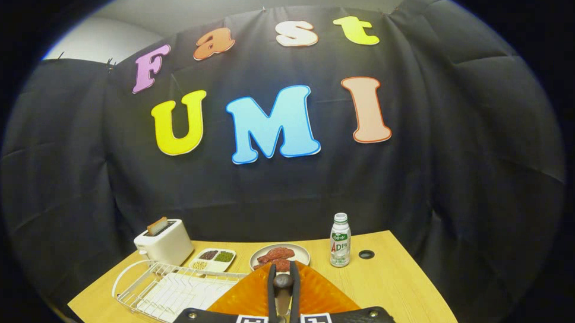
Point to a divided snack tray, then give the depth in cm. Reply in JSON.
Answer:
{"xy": [211, 259], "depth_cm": 58.5}

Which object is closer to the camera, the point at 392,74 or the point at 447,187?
the point at 447,187

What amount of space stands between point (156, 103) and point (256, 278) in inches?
40.70

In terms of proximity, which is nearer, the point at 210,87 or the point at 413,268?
the point at 413,268

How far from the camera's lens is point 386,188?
69.6cm

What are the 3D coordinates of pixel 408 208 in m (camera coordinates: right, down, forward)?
(0.524, 0.212, 0.695)

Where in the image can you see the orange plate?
[323,295]

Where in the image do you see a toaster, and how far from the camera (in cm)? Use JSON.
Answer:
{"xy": [163, 240], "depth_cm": 51.9}

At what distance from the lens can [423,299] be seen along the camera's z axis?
0.253 meters

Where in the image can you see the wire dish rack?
[166,288]

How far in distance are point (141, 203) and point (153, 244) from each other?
50.3 centimetres

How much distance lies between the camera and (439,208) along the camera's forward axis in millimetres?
632

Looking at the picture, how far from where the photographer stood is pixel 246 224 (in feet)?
2.516

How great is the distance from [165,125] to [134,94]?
1.297 feet

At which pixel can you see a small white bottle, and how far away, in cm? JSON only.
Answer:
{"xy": [339, 239], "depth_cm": 47.8}

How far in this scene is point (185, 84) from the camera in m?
0.769

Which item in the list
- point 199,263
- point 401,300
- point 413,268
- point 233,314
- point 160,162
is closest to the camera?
point 233,314

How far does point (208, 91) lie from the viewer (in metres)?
0.762

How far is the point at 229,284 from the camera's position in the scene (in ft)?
1.430

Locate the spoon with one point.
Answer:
(283, 288)

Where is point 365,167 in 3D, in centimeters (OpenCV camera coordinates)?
(29.3, 1.8, 69.9)

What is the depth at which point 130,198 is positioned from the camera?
2.686 ft

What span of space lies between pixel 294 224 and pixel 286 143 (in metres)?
0.370
